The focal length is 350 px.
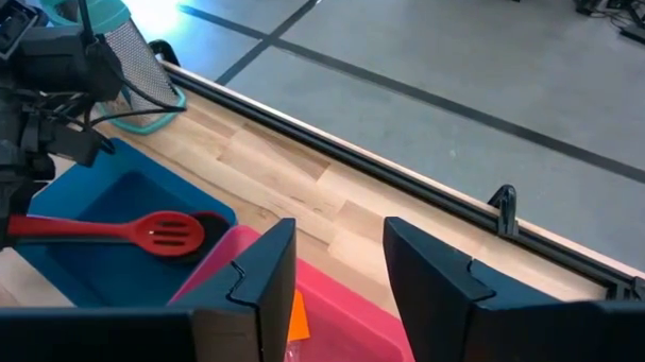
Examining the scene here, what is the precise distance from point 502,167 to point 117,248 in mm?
1553

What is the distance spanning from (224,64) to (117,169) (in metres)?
1.666

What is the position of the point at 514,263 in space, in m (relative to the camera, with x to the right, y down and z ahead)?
(0.250, 0.108, 0.455)

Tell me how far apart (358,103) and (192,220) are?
1.479 metres

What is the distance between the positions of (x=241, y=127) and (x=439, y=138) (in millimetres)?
1284

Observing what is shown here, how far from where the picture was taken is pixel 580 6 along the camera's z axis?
2210 mm

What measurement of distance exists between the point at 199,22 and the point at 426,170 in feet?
5.946

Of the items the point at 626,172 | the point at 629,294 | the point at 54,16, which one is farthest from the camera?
the point at 626,172

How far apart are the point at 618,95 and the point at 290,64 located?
175.5 centimetres

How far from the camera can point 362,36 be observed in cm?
214.9

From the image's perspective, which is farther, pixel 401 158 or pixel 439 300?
pixel 401 158

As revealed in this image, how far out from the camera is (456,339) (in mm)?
68

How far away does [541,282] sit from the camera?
1.447ft

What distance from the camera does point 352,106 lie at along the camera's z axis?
5.911ft

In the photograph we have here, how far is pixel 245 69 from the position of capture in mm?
1996

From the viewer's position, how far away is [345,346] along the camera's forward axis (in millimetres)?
405

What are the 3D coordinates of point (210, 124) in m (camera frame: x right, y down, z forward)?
(-0.195, -0.099, 0.599)

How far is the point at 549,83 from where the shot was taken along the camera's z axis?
1874mm

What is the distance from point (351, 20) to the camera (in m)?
2.248

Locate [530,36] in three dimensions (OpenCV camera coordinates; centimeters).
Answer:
(127.0, -88.1, 210.3)

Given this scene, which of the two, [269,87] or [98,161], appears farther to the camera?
[269,87]

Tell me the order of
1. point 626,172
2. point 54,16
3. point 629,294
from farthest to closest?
point 626,172 → point 54,16 → point 629,294

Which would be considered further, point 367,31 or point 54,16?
point 367,31
